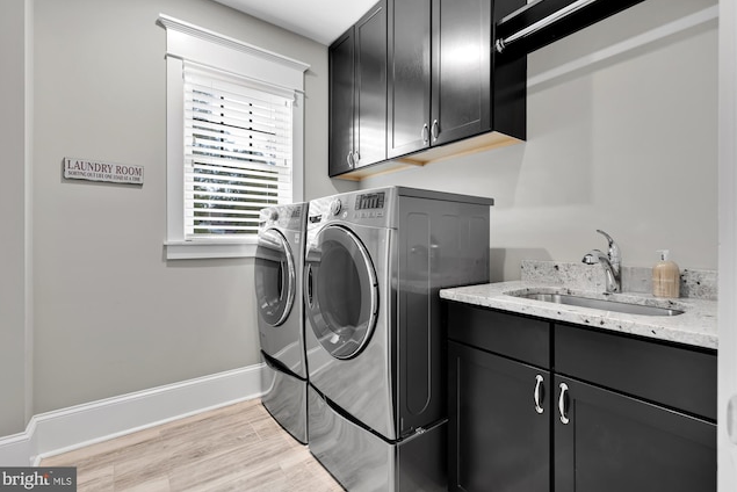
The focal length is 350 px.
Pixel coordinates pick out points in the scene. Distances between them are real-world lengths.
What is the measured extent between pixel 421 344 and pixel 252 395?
1.64 meters

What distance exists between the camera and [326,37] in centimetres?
279

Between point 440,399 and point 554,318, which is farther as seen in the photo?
point 440,399

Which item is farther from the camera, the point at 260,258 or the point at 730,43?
the point at 260,258

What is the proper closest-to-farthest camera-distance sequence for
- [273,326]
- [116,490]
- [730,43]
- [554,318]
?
[730,43], [554,318], [116,490], [273,326]

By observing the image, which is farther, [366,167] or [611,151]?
[366,167]

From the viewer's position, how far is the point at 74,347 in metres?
1.95

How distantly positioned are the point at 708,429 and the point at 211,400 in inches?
97.9

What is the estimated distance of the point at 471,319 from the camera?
4.66 feet

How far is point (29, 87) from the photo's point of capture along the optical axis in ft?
5.74

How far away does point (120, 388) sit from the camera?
2071mm

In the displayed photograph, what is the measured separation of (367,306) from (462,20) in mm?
1545

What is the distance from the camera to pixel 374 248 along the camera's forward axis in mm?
1446

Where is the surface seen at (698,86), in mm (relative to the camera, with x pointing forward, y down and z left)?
(1366, -620, -1280)

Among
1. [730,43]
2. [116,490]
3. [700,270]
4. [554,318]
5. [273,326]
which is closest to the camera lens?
[730,43]

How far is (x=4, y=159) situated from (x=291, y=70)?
1806 mm

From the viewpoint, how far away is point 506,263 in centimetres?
207

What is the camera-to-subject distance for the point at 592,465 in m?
1.06

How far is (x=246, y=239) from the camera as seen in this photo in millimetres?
2535

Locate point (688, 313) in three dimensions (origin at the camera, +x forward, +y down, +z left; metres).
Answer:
(1.09, 0.21, -0.99)

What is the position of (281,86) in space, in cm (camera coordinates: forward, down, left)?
(264, -120, 66)

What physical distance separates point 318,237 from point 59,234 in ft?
4.70

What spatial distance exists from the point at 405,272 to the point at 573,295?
838mm
